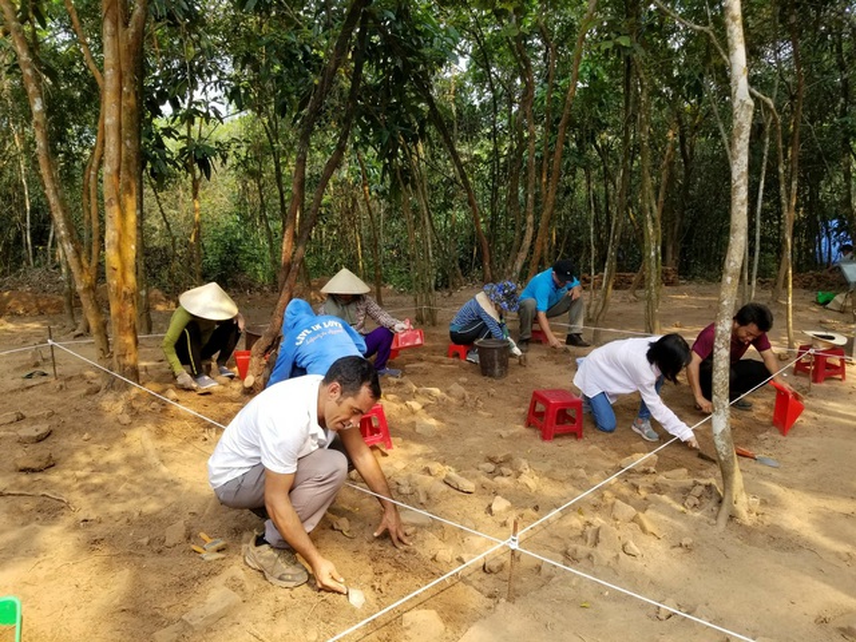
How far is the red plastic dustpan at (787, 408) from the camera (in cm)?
411.3
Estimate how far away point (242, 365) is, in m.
4.945
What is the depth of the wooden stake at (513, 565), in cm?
225.7
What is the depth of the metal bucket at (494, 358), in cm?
527.7
